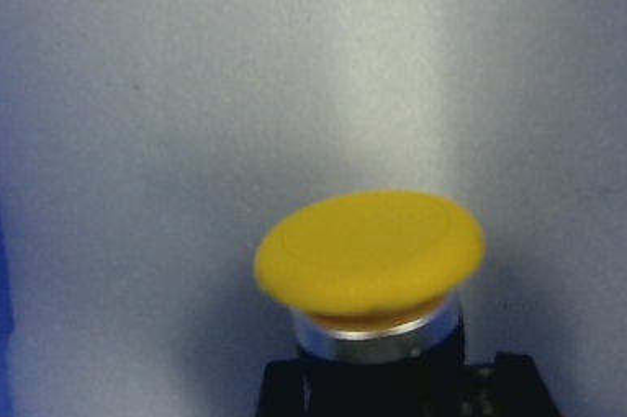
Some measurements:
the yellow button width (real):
0.042 m
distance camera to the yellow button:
0.138 m
